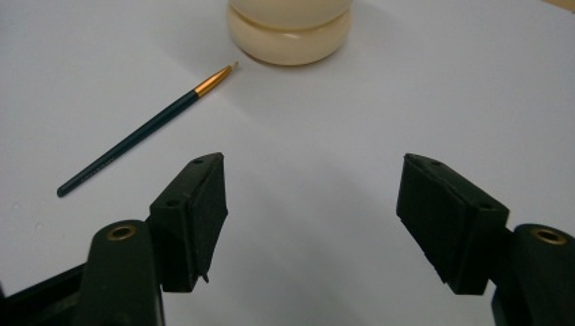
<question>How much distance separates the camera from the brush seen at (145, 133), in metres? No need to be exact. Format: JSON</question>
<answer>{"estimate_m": 0.20}</answer>
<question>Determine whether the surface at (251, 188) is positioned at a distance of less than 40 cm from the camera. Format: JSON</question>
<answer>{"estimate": true}</answer>
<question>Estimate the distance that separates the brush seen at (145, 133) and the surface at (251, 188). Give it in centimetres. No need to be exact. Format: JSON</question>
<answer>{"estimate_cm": 8}</answer>
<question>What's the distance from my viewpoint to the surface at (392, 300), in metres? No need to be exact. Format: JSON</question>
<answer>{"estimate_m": 0.15}</answer>
